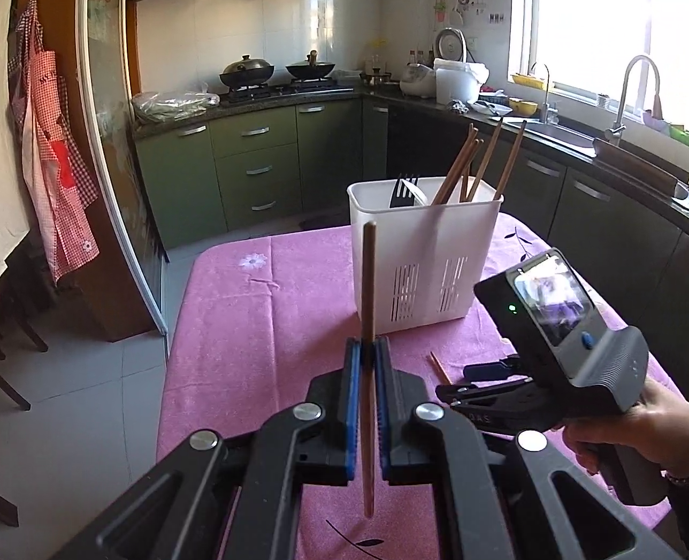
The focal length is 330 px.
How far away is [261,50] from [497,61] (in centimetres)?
145.7

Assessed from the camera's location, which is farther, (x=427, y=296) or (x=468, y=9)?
(x=468, y=9)

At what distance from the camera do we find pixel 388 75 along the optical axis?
6.084 feet

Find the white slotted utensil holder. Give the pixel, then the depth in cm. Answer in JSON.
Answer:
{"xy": [422, 265], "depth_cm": 31.1}

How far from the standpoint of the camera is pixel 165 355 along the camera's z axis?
1223mm

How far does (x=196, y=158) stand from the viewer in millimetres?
1501

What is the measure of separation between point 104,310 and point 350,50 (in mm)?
2248

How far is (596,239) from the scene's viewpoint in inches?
29.33

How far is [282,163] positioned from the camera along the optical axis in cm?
173.8

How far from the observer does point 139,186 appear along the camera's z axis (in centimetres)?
145.0

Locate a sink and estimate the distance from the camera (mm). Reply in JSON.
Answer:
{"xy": [571, 136], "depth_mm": 1004}

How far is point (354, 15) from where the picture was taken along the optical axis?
1.816 meters

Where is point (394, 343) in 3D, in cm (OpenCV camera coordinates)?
(5.5, 7.0, 35.7)

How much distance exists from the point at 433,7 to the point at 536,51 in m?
0.757

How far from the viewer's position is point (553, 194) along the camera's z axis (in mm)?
846

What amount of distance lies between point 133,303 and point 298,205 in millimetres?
1123

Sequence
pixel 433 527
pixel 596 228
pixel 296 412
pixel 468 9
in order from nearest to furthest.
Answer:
pixel 296 412 → pixel 433 527 → pixel 596 228 → pixel 468 9

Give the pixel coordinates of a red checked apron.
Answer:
(59,158)

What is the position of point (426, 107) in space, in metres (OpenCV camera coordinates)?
(0.346, -0.741, 1.247)

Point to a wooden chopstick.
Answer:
(367,292)

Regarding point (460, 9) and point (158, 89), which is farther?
point (158, 89)
